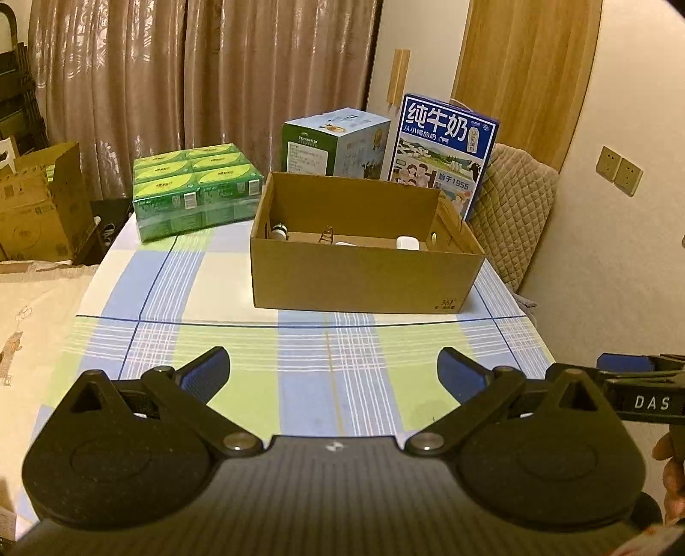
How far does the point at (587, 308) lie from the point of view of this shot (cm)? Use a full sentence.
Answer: Relative to the camera, the point at (587, 308) sits at a depth of 77.4 cm.
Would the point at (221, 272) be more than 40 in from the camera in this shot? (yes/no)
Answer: no
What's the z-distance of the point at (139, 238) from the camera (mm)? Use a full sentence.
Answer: Relative to the camera, the point at (139, 238) sits at a depth of 555 mm.
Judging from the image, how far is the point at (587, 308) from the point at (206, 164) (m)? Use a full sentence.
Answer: Between the point at (587, 308) and the point at (206, 164), the distance is 1.146 m.
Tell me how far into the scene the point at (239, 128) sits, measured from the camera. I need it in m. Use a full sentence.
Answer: The camera sees the point at (239, 128) at a depth of 1.402 m.
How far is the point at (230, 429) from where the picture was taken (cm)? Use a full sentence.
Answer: From the lens, the point at (230, 429) is about 6.3 cm away.
